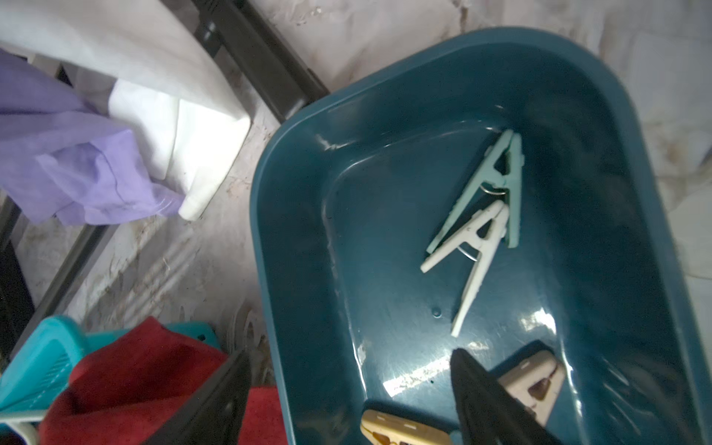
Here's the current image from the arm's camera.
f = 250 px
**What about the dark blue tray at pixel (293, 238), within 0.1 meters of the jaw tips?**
Yep

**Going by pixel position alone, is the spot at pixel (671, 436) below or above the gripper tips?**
Below

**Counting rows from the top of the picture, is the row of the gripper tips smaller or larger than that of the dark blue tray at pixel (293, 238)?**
Larger

